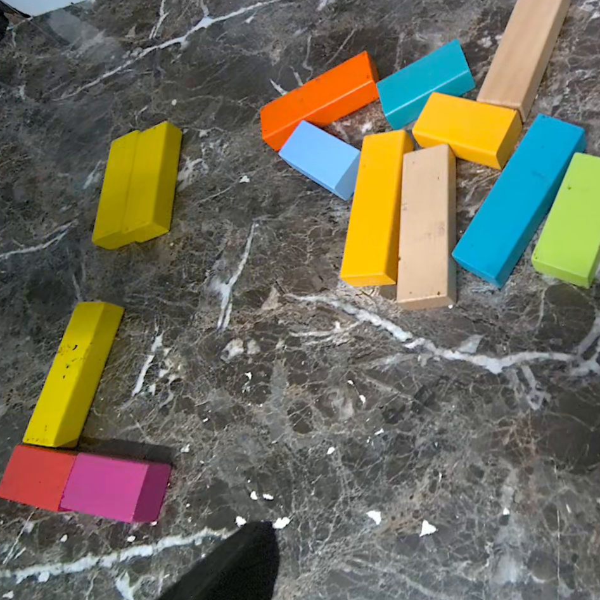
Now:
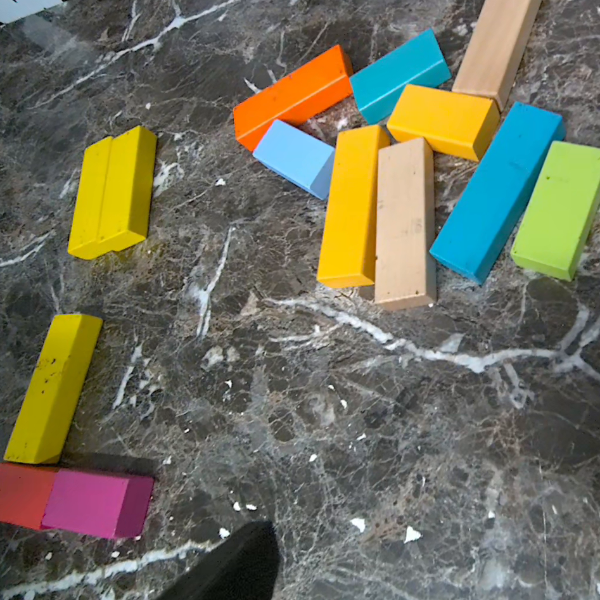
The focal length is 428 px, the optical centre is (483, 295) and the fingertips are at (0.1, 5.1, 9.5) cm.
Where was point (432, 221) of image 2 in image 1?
[454, 225]
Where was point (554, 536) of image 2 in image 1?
[568, 535]
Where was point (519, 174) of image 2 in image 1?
[541, 183]
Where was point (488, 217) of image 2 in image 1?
[510, 223]
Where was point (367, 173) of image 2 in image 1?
[391, 176]
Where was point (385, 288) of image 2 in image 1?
[407, 288]
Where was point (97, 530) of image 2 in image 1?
[114, 514]
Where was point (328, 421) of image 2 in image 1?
[347, 415]
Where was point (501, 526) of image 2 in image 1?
[515, 523]
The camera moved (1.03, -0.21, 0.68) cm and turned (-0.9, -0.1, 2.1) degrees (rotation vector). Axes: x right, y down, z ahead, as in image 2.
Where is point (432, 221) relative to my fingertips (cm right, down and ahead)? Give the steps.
In image 1: (454, 225)
Lens distortion: small
With the camera's turn undone = (454, 225) rotated by (0.9, 0.1, -2.1) degrees = (452, 219)
Shift in x = 452 − 432 = 20 px
Pixels from centre = 452 − 483 = -31 px
Depth = (focal length × move right − pixels from centre × move ahead) ÷ shift = (428 × 1.03 − (-31) × 0.68) ÷ 20 = (440.84 − (-21.08)) ÷ 20 = 461.92 ÷ 20 = 23.1 cm
Right of the camera ≈ -2.7 cm
Down from the camera ≈ -3.7 cm
From the fingertips = (right, down, depth) − fingertips = (-2.7, -3.7, 23.1) − (0.1, 5.1, 9.5) = (-2.8, -8.8, 13.6) cm
Would closing now pinch that exact spot? no
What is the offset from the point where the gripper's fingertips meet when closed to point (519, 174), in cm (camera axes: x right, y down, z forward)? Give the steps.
In image 1: (541, 183)
Lens distortion: small
With the camera's turn undone = (541, 183) rotated by (0.9, 0.1, -2.1) degrees = (538, 174)
Shift in x = 538 − 519 = 19 px
Pixels from centre = 538 − 483 = 55 px
Depth = (focal length × move right − pixels from centre × move ahead) ÷ shift = (428 × 1.03 − 55 × 0.68) ÷ 19 = (440.84 − 37.4) ÷ 19 = 403.44 ÷ 19 = 21.2 cm
Right of the camera ≈ 1.8 cm
Down from the camera ≈ -5.6 cm
From the fingertips = (right, down, depth) − fingertips = (1.8, -5.6, 21.2) − (0.1, 5.1, 9.5) = (1.7, -10.7, 11.7) cm
Would closing now pinch that exact spot? no
